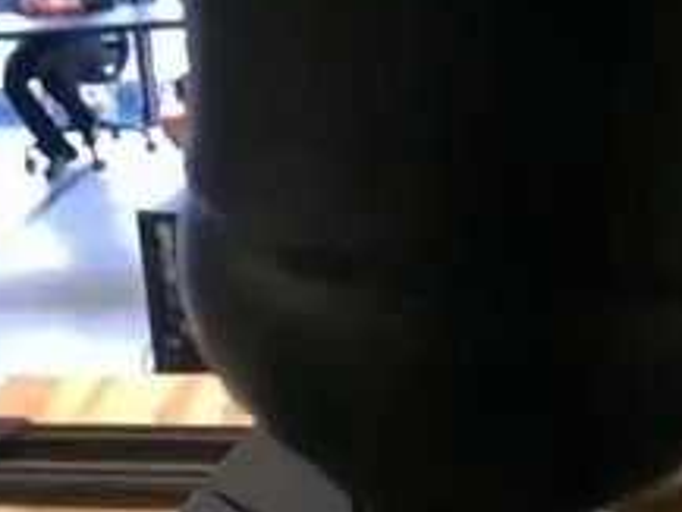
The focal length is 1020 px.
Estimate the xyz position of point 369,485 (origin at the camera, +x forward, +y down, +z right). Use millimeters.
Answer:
(62, 14, 2)

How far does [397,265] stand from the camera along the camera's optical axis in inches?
2.23

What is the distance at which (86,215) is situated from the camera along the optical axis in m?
4.214

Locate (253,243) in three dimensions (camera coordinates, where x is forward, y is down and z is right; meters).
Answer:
(0.060, -0.001, -0.005)

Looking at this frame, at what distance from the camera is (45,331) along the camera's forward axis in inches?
122.41

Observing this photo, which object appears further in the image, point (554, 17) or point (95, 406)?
point (95, 406)

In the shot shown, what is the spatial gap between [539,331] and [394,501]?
1.4 cm

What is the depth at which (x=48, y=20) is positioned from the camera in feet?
13.323

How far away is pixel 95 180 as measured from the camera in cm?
466.9

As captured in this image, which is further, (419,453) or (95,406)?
(95,406)

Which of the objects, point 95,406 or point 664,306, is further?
point 95,406

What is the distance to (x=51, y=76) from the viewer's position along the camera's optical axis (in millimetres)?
4378

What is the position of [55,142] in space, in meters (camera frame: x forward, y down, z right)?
(4.428, -0.503, -1.276)

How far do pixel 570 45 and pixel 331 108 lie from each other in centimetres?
1.3

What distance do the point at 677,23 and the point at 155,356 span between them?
2748 mm

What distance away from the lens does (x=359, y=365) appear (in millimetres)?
58

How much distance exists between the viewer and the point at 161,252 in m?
2.659

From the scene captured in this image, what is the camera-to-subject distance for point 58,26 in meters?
4.050

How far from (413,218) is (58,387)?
31.30 inches
